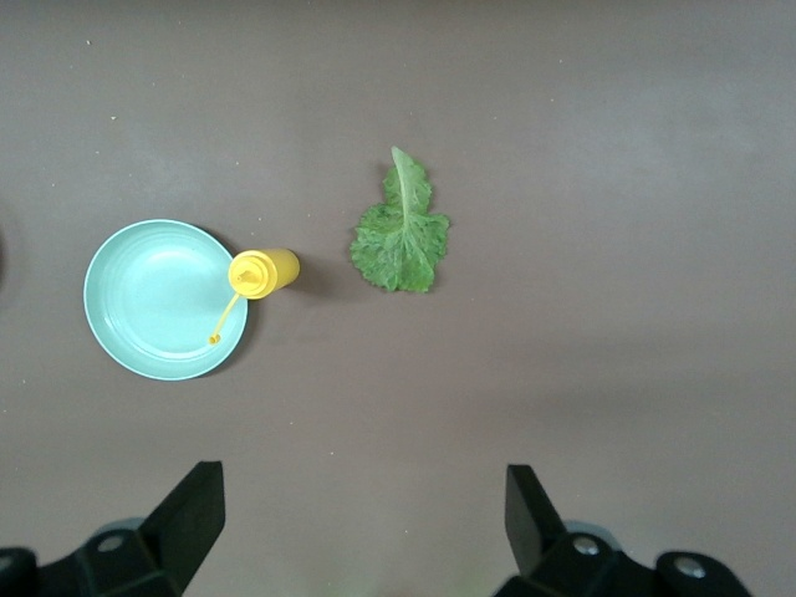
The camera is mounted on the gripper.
Would the horizontal pixel coordinate of the centre be larger than that of the mint-green plate at (163, 299)?
Answer:
yes
To slide the yellow mustard bottle at (263, 274) away from the green lettuce leaf, which way should I push it, right or left, from the camera's view?
Answer:
left
Which sits closer to the frame's right border: the yellow mustard bottle at (263, 274) or the green lettuce leaf?
Answer:
the green lettuce leaf
Would lifting the mint-green plate at (163, 299) straight up in the picture leave it on the right side of the image?
Answer:
no
